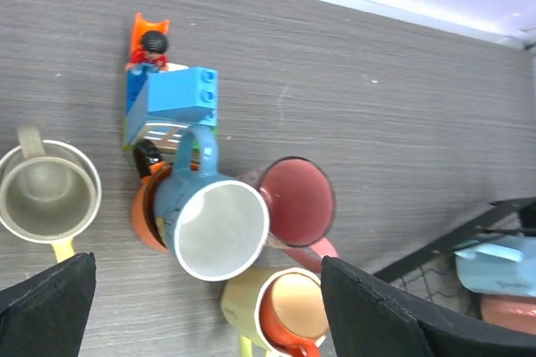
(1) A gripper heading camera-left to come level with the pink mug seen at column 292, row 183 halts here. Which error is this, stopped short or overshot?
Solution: overshot
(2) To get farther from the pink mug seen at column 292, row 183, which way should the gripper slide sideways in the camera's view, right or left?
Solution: left
